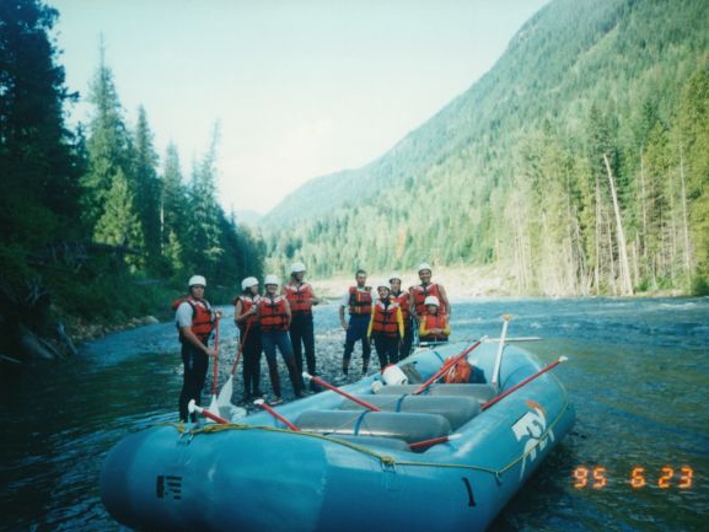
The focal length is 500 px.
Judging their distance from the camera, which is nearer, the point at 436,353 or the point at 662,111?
the point at 436,353

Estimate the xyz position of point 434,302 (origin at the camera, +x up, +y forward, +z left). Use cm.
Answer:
(-67, 907, -144)

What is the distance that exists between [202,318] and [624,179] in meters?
42.6

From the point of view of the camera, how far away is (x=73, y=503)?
4.85m

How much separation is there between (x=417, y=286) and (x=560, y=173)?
39584 millimetres

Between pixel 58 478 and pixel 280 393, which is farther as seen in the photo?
pixel 280 393

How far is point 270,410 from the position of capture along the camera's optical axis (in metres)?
4.58

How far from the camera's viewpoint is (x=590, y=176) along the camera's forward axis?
4093 centimetres

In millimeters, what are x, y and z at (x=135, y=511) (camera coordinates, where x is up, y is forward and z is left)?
(-1803, 3648, 1605)

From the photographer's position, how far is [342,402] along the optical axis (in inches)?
225

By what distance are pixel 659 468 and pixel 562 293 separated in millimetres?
41167

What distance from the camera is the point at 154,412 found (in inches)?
321

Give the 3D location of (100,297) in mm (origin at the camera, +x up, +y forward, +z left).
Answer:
(-1484, 23011, 11784)

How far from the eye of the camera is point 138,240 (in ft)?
115

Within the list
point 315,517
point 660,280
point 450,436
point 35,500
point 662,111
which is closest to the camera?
point 315,517

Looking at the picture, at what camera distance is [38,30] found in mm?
19705

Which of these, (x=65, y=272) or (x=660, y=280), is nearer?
(x=65, y=272)

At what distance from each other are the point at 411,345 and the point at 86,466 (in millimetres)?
6810

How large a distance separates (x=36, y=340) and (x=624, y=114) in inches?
2858

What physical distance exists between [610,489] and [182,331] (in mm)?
5273

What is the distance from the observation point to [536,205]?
50.4m

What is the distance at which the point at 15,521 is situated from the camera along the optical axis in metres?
4.43

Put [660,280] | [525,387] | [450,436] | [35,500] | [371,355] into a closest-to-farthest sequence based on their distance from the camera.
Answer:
[450,436], [35,500], [525,387], [371,355], [660,280]
